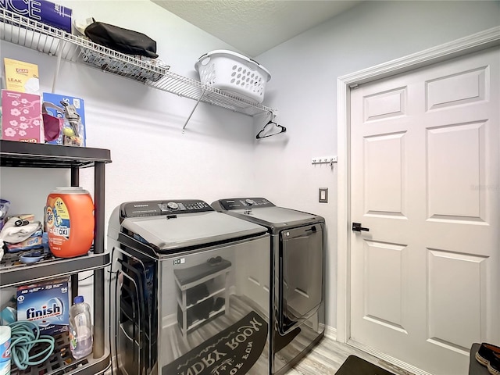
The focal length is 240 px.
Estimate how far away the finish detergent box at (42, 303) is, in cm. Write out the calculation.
Endpoints: (53, 280), (53, 335)
Physical span ≈ 26.3 cm
Span in the image = 335 - 280 = 55 px
Distance = focal length * physical span / span in the image = 240 * 26.3 / 55 = 114.8 cm
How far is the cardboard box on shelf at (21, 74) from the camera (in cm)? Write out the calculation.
Endpoints: (4, 58), (39, 94)
Physical span ≈ 23.0 cm
Span in the image = sqrt((39 - 4)^2 + (94 - 58)^2) = 50 px
Distance = focal length * physical span / span in the image = 240 * 23.0 / 50 = 110.4 cm
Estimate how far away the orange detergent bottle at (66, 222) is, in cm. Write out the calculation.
Endpoints: (69, 187), (69, 258)
Physical span ≈ 27.9 cm
Span in the image = 258 - 187 = 71 px
Distance = focal length * physical span / span in the image = 240 * 27.9 / 71 = 94.3 cm
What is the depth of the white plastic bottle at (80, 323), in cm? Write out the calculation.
Endpoints: (80, 295), (81, 358)
Physical span ≈ 27.1 cm
Span in the image = sqrt((81 - 80)^2 + (358 - 295)^2) = 63 px
Distance = focal length * physical span / span in the image = 240 * 27.1 / 63 = 103.2 cm
